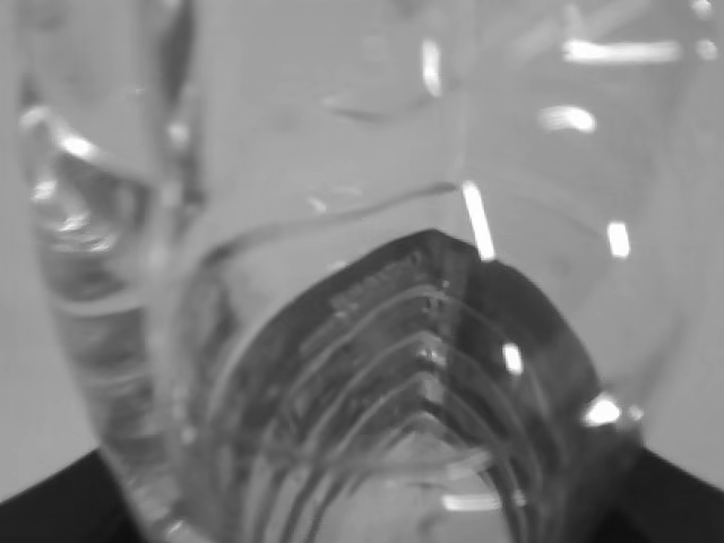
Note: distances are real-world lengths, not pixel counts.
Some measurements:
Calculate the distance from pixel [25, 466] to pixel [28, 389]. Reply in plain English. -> I'd say 4.0 centimetres.
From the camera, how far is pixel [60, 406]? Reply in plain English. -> Looks like 27.9 centimetres.
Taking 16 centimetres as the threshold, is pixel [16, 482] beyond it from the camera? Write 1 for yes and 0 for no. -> 1
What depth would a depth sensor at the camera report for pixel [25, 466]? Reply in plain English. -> Looks like 26.6 centimetres.
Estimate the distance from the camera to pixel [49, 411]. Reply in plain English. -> About 27.3 centimetres from the camera.
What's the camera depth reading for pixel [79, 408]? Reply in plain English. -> Around 28.9 centimetres.
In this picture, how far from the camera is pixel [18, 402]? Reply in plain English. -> Pixel [18, 402] sits about 25.6 centimetres away.
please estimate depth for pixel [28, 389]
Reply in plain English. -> The camera is 25.9 centimetres from pixel [28, 389].
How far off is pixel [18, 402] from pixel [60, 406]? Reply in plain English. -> approx 2.6 centimetres
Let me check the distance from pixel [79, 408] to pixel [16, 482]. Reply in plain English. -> Approximately 4.2 centimetres.
